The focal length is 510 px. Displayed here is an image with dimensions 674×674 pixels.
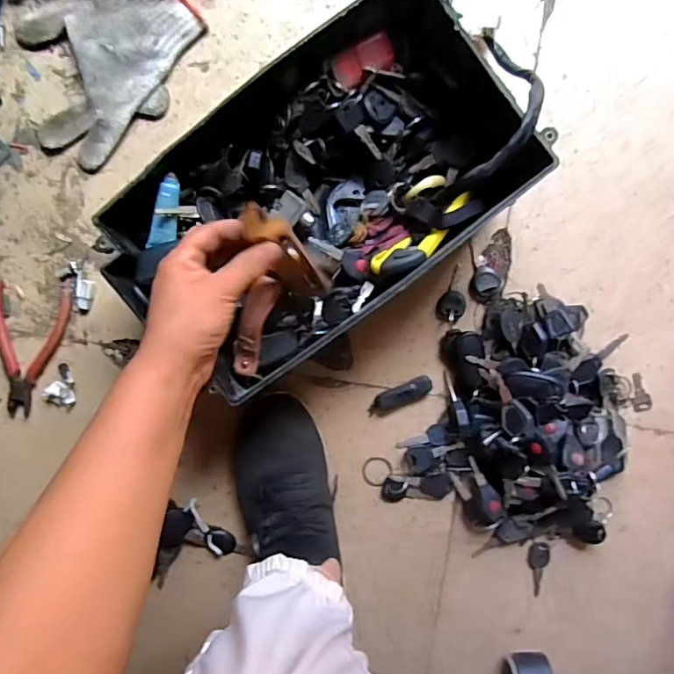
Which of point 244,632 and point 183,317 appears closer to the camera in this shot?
point 244,632

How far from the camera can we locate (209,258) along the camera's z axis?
0.387 metres

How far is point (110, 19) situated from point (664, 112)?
1.865ft

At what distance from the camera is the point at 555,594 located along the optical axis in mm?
553

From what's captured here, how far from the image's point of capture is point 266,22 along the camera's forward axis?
21.29 inches

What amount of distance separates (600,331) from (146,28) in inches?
22.00

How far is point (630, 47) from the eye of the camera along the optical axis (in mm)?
544

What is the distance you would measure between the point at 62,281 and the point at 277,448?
29.2 cm

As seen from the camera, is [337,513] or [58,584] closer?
[58,584]

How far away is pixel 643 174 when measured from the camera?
0.548m

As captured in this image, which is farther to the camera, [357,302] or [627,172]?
[627,172]

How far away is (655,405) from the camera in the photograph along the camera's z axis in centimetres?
55.1

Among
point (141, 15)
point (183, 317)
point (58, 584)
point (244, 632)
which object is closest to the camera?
point (58, 584)

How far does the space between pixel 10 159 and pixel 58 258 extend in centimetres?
11.5

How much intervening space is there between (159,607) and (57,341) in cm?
31.2

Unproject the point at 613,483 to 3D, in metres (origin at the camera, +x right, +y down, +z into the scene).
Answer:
(0.295, 0.158, 0.554)

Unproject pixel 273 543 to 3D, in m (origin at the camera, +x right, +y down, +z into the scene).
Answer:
(-0.060, 0.195, 0.469)

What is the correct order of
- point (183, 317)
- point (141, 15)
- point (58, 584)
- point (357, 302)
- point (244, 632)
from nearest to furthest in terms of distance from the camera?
point (58, 584)
point (244, 632)
point (183, 317)
point (357, 302)
point (141, 15)

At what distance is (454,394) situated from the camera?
53.7 centimetres

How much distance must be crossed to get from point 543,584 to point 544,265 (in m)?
0.342

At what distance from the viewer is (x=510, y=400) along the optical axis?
499 millimetres

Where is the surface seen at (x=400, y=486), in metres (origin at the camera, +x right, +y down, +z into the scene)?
(0.067, 0.161, 0.542)

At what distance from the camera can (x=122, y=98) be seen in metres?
0.527
